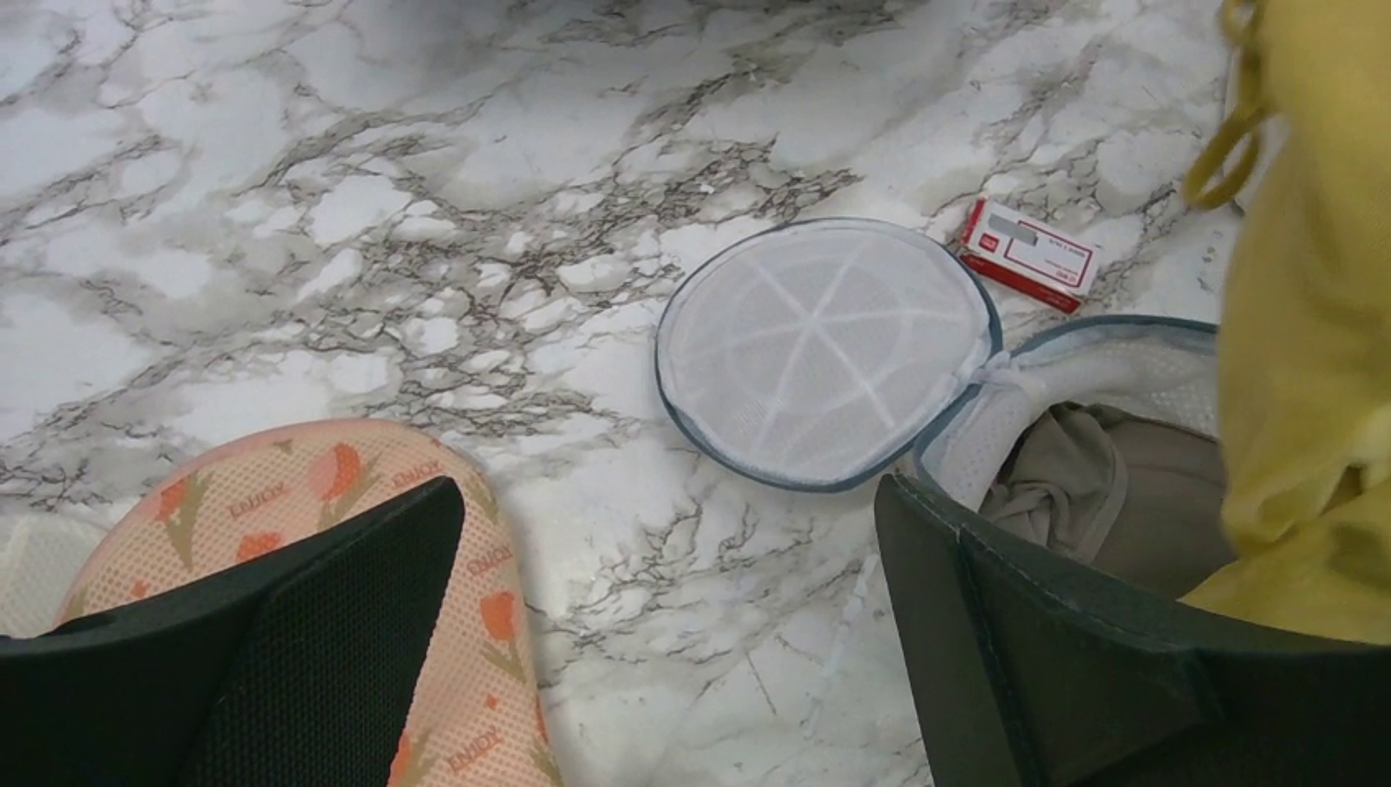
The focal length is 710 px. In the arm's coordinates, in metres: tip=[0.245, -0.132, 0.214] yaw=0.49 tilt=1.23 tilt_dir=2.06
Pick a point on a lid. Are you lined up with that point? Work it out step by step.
Lid: pixel (827, 332)
Spot straight below the gripper: (678, 589)
Error right in the picture ≈ 0.071 m
Error up in the picture ≈ 0.114 m
Picture right, in the arm's axes = (cos(yaw), sin(yaw)) = (cos(0.49), sin(0.49)) = (0.882, 0.471)
Picture up, in the arm's axes = (-sin(yaw), cos(yaw)) = (-0.471, 0.882)
Move = error right × picture right + error up × picture up = 0.071 × (0.882, 0.471) + 0.114 × (-0.471, 0.882) = (0.009, 0.134) m
Target = tip + move = (0.245, -0.132) + (0.009, 0.134) = (0.254, 0.002) m
Length of the move = √(0.009² + 0.134²) = 0.134 m
Lined up (within 0.02 m)? 0.134 ≥ 0.02, so no
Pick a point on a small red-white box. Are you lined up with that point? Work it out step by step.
Small red-white box: pixel (1016, 253)
Spot straight below the gripper: (678, 589)
Error right in the picture ≈ 0.182 m
Error up in the picture ≈ 0.174 m
Picture right, in the arm's axes = (cos(yaw), sin(yaw)) = (cos(0.49), sin(0.49)) = (0.882, 0.471)
Picture up, in the arm's axes = (-sin(yaw), cos(yaw)) = (-0.471, 0.882)
Move = error right × picture right + error up × picture up = 0.182 × (0.882, 0.471) + 0.174 × (-0.471, 0.882) = (0.079, 0.239) m
Target = tip + move = (0.245, -0.132) + (0.079, 0.239) = (0.324, 0.107) m
Length of the move = √(0.079² + 0.239²) = 0.252 m
Lined up (within 0.02 m)? 0.252 ≥ 0.02, so no
